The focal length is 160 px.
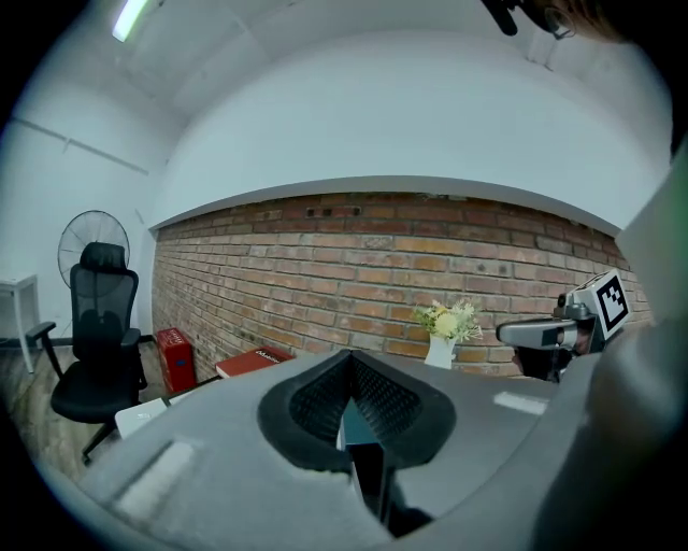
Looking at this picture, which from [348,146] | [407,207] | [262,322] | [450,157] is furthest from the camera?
[262,322]

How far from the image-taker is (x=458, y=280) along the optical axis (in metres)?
0.473

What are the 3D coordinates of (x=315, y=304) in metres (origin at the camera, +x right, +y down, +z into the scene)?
(-0.119, 0.121, 0.607)

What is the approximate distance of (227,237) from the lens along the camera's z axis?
2.633 ft

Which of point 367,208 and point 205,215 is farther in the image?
point 205,215

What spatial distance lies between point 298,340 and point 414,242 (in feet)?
1.897

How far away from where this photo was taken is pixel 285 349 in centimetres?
63.1

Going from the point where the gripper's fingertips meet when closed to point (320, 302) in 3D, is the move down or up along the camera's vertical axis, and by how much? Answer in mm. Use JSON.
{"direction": "down", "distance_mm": 62}

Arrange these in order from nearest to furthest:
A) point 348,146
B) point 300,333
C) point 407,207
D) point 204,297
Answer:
point 348,146 < point 407,207 < point 300,333 < point 204,297

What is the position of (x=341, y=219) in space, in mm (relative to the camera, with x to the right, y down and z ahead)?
(-20, -206, 606)

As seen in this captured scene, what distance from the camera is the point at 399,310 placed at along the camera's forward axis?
1.708 feet

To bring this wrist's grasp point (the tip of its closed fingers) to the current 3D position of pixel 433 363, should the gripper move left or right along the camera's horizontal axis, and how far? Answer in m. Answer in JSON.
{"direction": "right", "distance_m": 0.242}

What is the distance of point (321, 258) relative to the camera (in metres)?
0.616

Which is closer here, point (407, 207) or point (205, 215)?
point (407, 207)

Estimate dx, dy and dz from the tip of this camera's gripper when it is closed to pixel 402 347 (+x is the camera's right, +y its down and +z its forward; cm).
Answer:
(18.2, 20.0, 39.6)

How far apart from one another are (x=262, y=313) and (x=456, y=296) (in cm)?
77.7

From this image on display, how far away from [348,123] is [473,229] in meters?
0.588

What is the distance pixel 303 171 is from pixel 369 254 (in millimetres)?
375

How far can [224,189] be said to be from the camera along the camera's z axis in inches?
25.42

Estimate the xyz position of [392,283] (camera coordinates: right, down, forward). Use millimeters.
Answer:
(157, 37, 535)

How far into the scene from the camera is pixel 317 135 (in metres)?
0.507

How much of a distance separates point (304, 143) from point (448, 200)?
0.578 metres

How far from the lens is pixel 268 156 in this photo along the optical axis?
1.874ft

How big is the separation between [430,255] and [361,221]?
0.272 meters

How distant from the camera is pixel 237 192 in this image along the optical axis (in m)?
0.606

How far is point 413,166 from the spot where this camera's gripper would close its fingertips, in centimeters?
50.0

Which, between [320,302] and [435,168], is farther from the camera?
[320,302]
